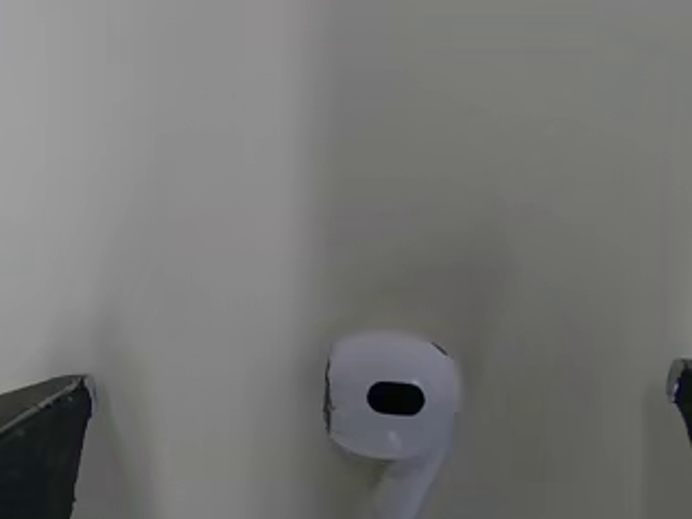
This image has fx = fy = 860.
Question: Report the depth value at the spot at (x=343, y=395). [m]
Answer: Roughly 0.102 m.

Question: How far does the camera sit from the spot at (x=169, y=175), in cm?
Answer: Roughly 10.2 cm.

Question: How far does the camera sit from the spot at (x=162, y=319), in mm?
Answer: Roughly 107 mm.

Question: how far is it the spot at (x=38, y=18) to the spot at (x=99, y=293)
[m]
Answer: Roughly 0.033 m.

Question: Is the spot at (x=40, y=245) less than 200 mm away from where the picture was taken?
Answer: Yes.

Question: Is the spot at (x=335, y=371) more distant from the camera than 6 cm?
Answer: Yes.

